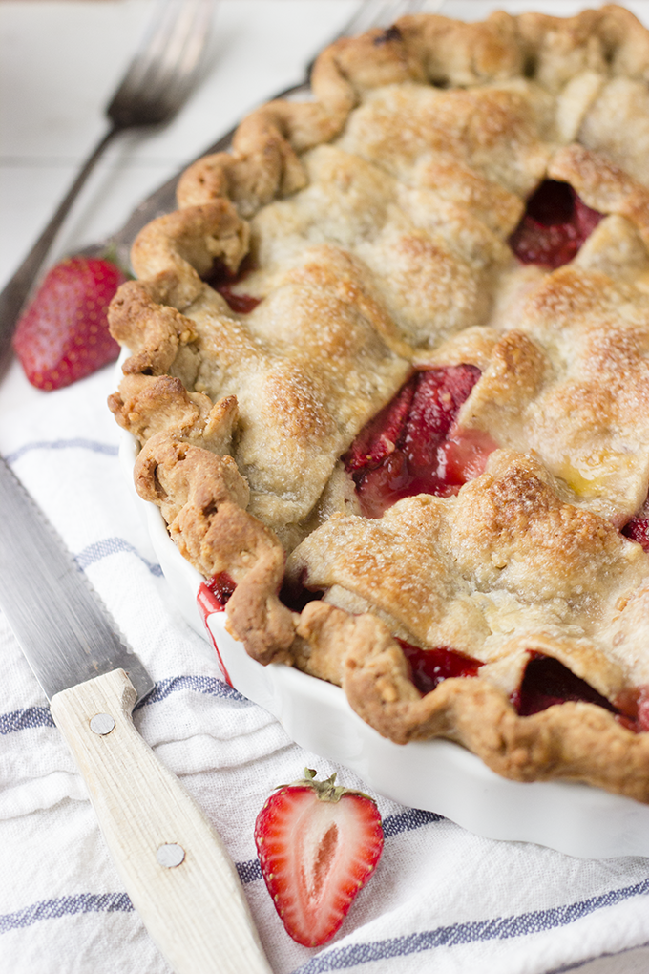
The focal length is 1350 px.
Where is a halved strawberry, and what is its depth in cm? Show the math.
Position in the image: (317, 854)
Edge pixels: (307, 944), (315, 772)
Size in pixels = √((315 - 307)² + (944 - 772)²) = 172 px
Physical size ≈ 4.1 cm
Distance from the camera = focal length × physical size / size in pixels = 1350 × 4.1 / 172 = 32.2 cm
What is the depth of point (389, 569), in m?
0.323
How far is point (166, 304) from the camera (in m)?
0.374
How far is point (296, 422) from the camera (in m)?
0.348
